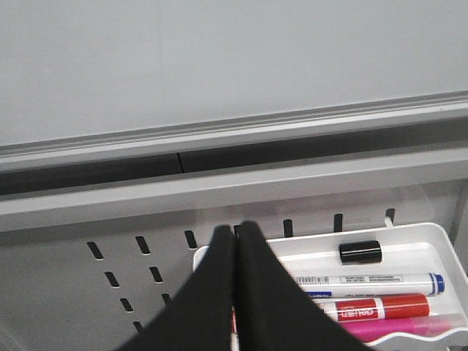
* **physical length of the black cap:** 3 centimetres
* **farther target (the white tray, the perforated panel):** the perforated panel
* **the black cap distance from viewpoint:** 32 centimetres
